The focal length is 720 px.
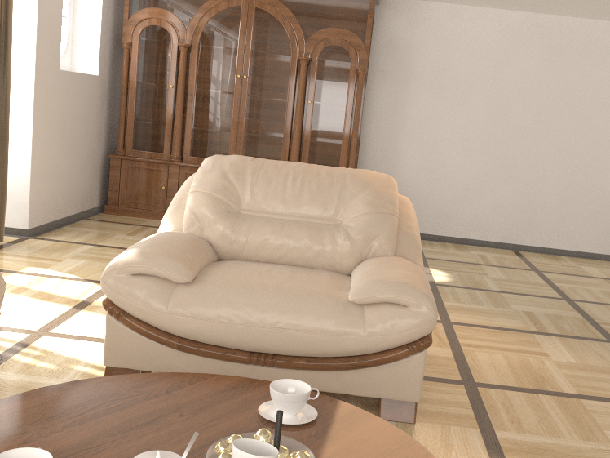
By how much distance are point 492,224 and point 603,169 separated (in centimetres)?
121

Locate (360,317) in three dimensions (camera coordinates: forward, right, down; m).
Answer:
(2.74, 0.21, 0.34)

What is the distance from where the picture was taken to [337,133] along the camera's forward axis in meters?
6.58

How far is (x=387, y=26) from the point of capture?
6933 mm

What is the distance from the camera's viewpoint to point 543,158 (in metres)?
6.99

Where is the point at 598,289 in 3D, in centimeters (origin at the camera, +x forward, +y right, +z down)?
(566, 234, 48)

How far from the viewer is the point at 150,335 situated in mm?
2821

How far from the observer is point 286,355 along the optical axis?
111 inches

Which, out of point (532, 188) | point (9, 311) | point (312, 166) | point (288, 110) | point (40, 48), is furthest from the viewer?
point (532, 188)

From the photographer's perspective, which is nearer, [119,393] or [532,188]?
[119,393]

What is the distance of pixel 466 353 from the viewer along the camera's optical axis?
373cm

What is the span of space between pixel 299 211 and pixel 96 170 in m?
3.88

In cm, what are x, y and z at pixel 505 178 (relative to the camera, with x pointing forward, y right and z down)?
(705, 198, -50)

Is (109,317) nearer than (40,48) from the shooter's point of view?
Yes

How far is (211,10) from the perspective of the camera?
6503mm

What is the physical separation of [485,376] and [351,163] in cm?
346

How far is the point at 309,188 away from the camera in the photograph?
3.33 metres

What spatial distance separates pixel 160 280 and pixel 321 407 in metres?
1.13

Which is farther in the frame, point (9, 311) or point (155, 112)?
point (155, 112)

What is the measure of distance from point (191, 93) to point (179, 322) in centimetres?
421

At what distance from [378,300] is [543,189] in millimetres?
4828

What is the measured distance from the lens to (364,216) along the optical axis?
3252 millimetres

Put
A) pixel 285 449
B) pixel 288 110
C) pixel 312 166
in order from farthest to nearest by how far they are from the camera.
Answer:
pixel 288 110
pixel 312 166
pixel 285 449
